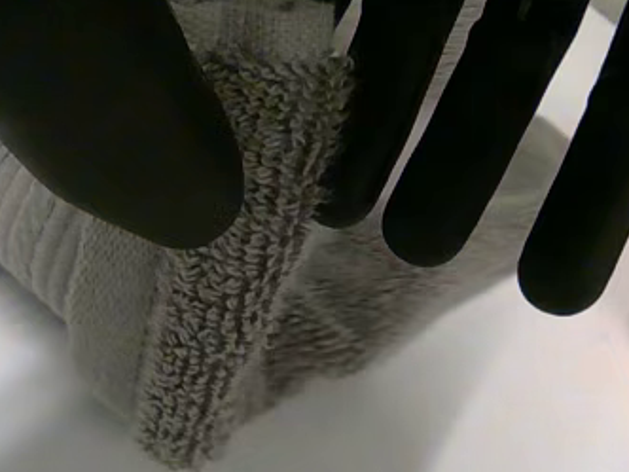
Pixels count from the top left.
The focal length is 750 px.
i need the depth for the surface at (224, 469)
No need to be exact.
Answer: 7 inches
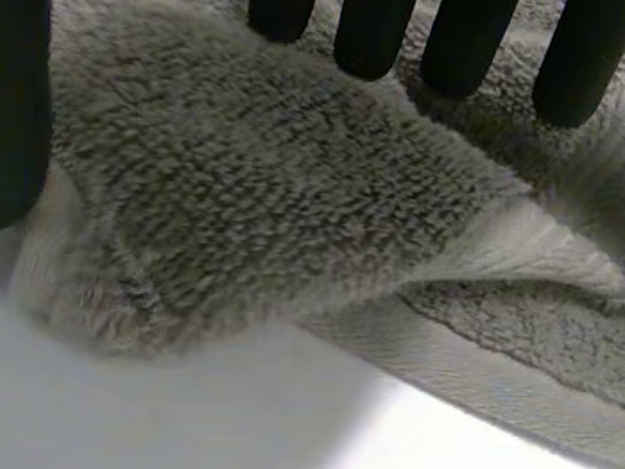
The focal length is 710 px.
i need the depth for the surface at (328, 437)
No need to be exact.
Answer: 5 inches
